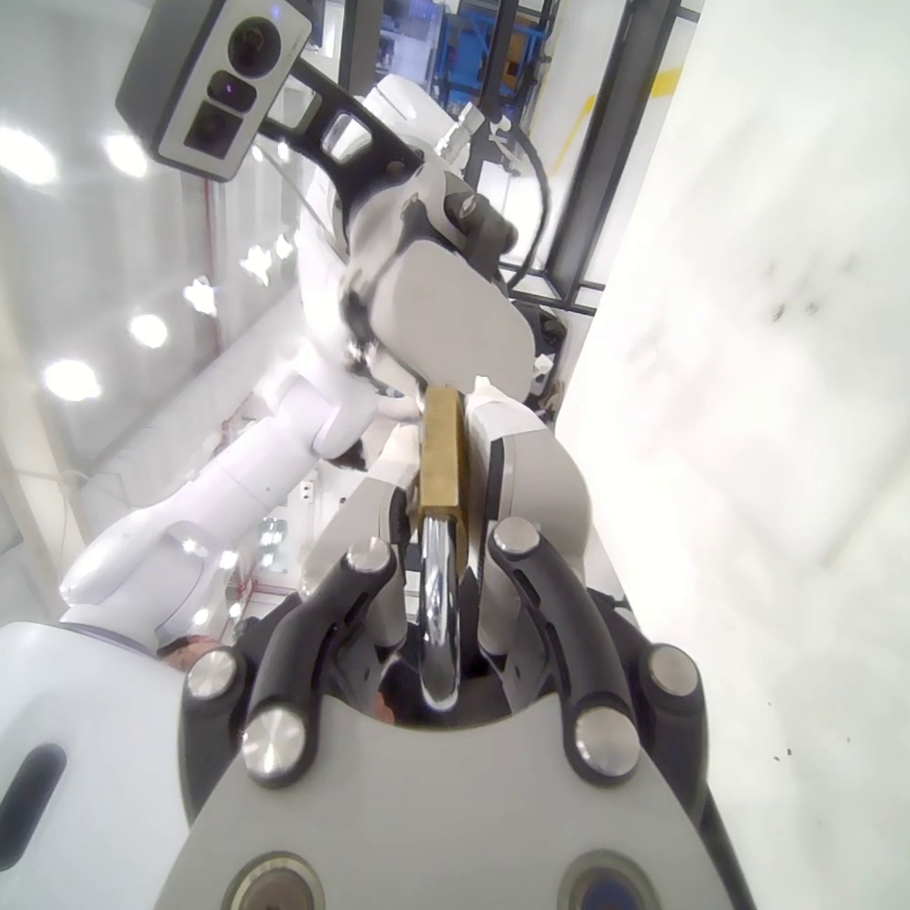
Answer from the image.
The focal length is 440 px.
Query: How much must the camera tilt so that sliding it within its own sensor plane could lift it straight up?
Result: 7°.
